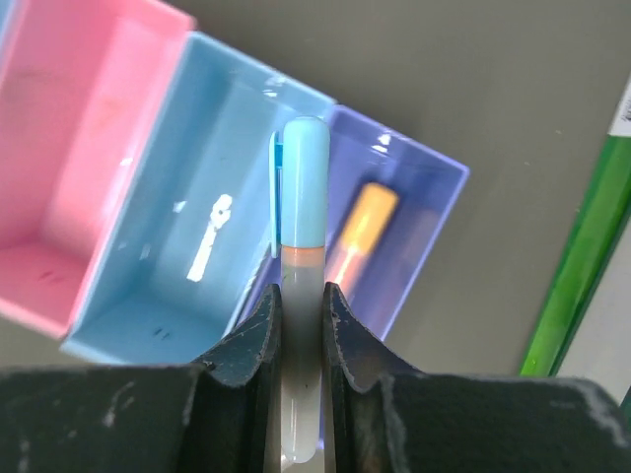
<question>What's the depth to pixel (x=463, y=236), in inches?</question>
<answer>10.6 in</answer>
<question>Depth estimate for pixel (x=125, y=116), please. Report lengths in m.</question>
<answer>0.244 m</answer>
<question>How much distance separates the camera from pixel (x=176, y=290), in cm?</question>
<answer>26.6 cm</answer>
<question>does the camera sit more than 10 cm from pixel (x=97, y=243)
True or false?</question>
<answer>true</answer>
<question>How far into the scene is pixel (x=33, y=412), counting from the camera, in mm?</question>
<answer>31 mm</answer>
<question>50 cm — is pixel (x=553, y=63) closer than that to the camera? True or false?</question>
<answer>true</answer>
